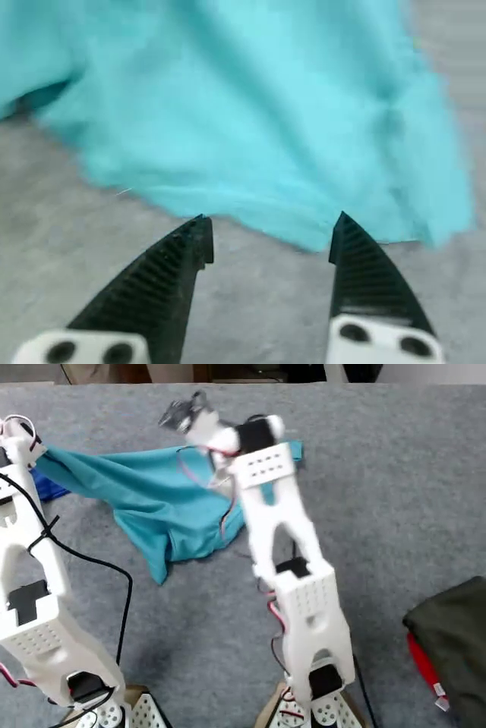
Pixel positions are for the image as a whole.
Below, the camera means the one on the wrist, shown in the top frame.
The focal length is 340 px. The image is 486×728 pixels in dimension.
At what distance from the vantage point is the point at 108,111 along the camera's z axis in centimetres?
19.8

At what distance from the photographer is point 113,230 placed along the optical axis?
21.8cm

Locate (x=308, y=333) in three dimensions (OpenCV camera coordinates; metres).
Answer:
(0.053, 0.119, 0.263)

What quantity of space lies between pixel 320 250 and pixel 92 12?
0.205m

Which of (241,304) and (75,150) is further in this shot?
(241,304)

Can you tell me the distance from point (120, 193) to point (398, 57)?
0.195 meters

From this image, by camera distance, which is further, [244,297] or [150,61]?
[244,297]

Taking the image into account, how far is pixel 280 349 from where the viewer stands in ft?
0.862

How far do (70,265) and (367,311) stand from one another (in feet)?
0.642

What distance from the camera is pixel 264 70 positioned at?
0.209 metres

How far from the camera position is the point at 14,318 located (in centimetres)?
22.3

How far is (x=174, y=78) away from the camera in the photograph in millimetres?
201

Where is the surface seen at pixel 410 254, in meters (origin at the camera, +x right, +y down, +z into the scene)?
(0.130, 0.058, 0.262)

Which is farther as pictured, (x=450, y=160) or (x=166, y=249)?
(x=450, y=160)

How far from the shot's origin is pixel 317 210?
0.779 ft

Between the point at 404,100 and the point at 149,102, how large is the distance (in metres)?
0.164

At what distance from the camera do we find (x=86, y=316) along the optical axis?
8.3cm
